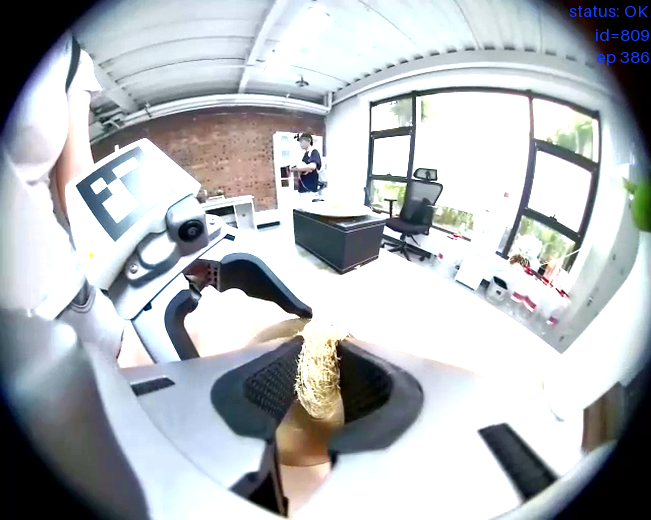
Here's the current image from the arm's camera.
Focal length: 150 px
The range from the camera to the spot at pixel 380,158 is 246 cm.
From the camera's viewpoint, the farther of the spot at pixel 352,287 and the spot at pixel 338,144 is the spot at pixel 338,144.
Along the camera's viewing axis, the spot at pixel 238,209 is 251 cm out.
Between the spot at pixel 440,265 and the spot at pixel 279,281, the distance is 227 cm.
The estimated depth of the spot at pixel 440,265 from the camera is 173 cm.
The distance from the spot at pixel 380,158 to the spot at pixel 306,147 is 149 cm.
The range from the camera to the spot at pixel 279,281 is 13 cm.
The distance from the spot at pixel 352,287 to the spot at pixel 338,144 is 362 cm.
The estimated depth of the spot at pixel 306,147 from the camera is 191 cm.
